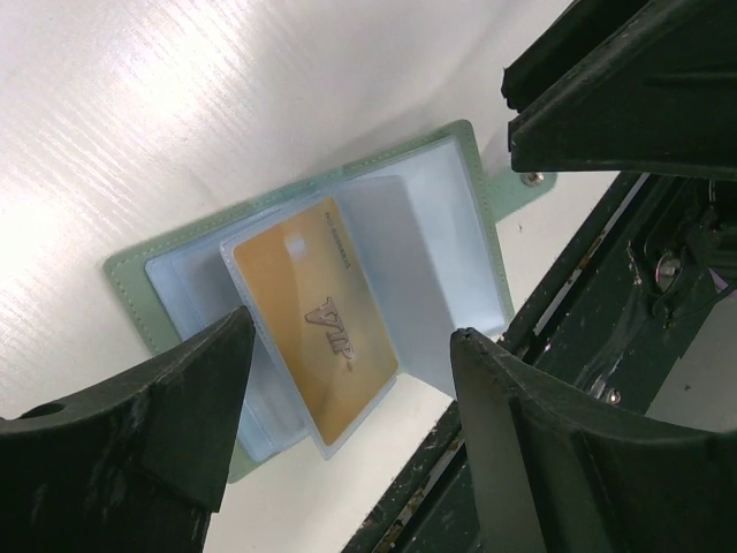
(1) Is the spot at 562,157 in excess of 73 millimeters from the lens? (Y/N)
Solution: Y.
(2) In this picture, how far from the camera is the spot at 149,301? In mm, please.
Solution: 166 millimeters.
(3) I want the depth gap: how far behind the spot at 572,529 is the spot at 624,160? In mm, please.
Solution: 46 millimeters.
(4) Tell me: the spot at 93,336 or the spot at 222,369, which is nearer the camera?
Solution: The spot at 222,369.
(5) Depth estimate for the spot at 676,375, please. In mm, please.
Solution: 348 millimeters.
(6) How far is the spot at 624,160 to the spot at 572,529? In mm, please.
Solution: 90 millimeters.
